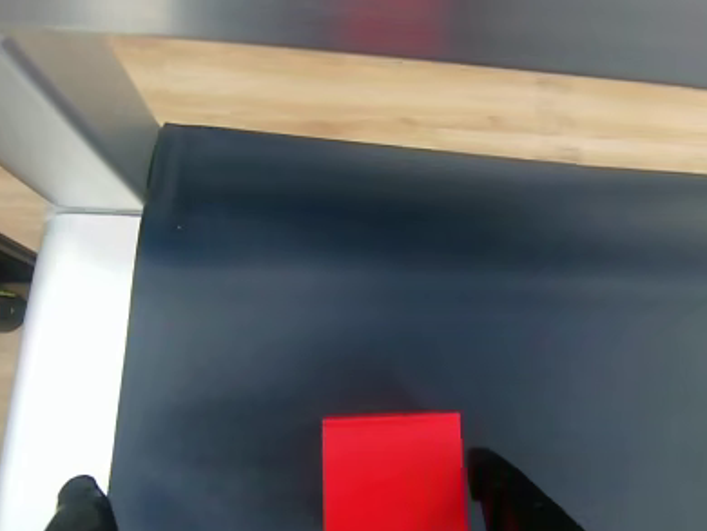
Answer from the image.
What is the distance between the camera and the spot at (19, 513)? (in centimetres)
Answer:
14.8
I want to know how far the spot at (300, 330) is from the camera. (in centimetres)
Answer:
16.2
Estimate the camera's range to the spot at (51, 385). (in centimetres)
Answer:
16.0
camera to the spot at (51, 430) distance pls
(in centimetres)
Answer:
15.5
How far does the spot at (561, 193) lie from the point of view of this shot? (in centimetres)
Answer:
17.7
